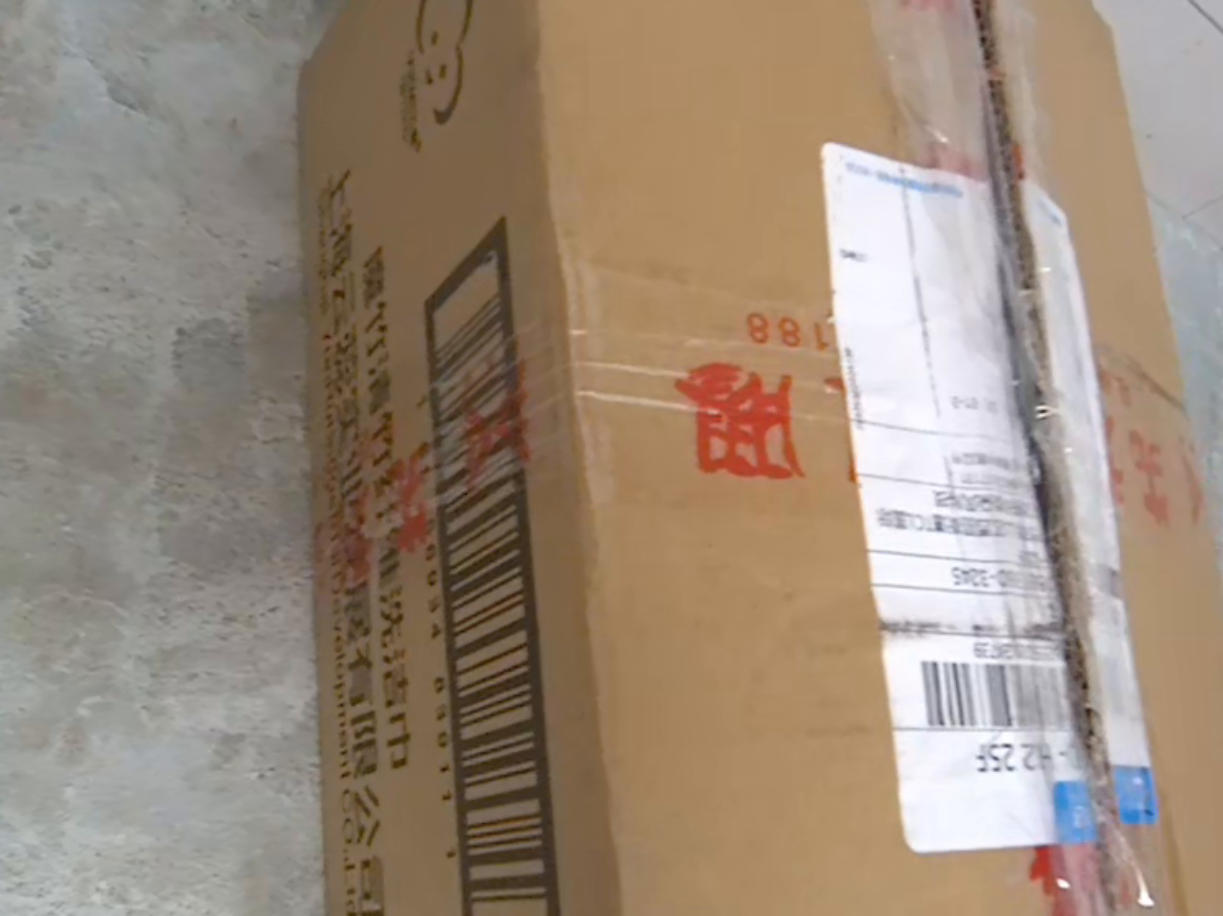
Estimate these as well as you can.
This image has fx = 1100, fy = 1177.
**Question:** Determine the length of the white shipping label @ 968,594. Roughly is fine. Tell me briefly.
**Answer:** 0.13 meters end to end.

**Question:** Tell me the distance from the viewpoint to the white shipping label @ 968,594. Roughly is fine. Tell me briefly.
**Answer:** Roughly 0.21 meters.

**Question:** How far into the scene is the printed barcode @ 979,697, counting from the camera? Roughly is fine. Tell me briefly.
**Answer:** 0.20 meters or so.

